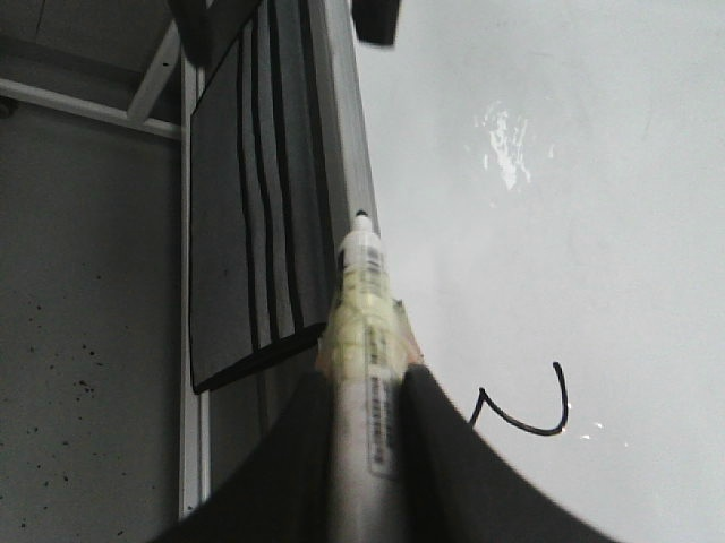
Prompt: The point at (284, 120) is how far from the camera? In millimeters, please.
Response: Relative to the camera, the point at (284, 120) sits at a depth of 536 millimeters.

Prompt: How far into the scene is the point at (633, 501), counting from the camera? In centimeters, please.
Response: The point at (633, 501) appears at a camera distance of 27.0 centimeters.

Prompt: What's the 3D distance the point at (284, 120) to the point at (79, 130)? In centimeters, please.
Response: The segment joining the point at (284, 120) and the point at (79, 130) has a length of 79.9 centimeters.

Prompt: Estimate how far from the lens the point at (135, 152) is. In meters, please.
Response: The point at (135, 152) lies at roughly 1.189 meters from the camera.

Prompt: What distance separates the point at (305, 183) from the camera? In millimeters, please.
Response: From the viewpoint of this photo, the point at (305, 183) is 493 millimeters away.

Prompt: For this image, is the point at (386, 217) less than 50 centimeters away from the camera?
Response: Yep.

